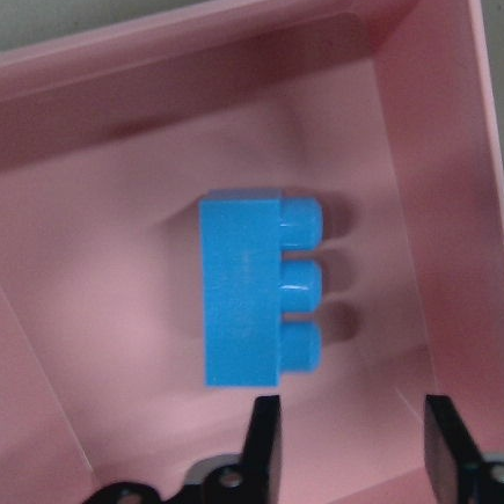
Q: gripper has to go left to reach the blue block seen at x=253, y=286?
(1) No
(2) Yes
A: 2
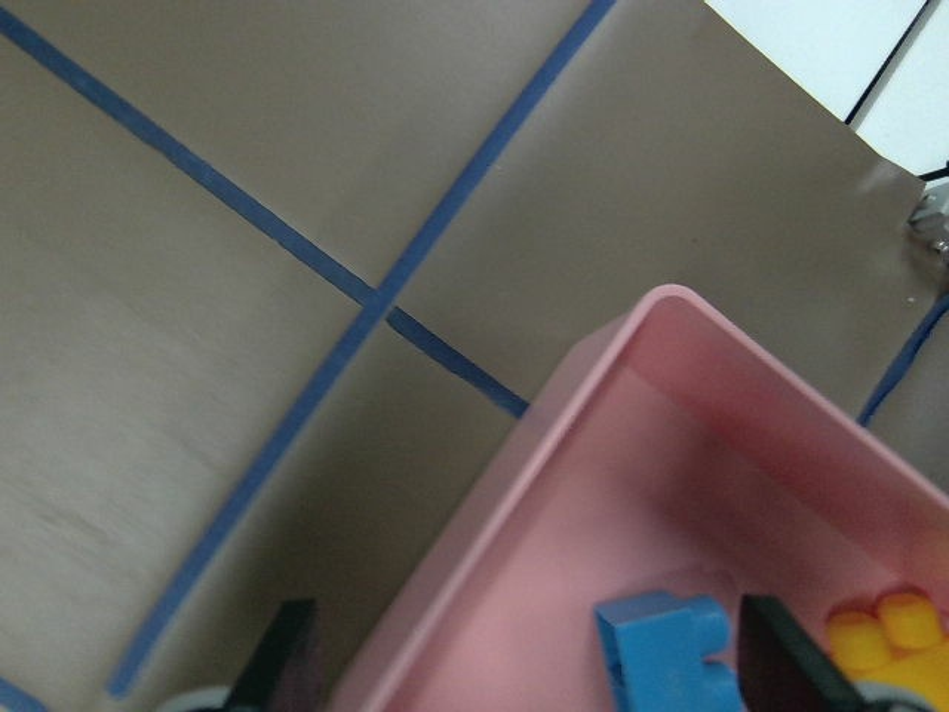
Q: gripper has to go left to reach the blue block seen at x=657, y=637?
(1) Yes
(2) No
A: 2
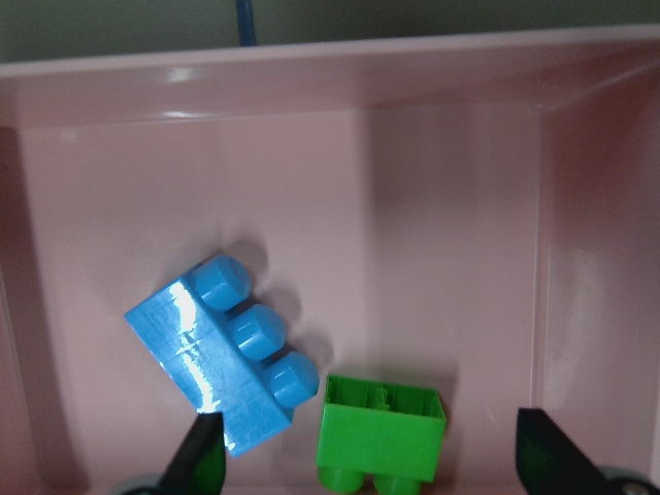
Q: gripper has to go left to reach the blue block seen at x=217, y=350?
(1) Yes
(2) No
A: 1
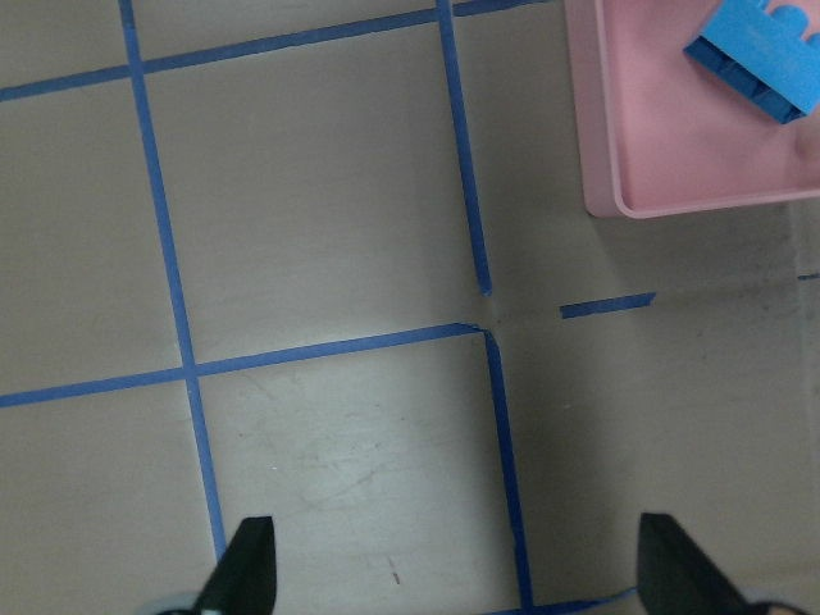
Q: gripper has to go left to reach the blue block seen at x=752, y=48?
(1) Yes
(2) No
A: 2
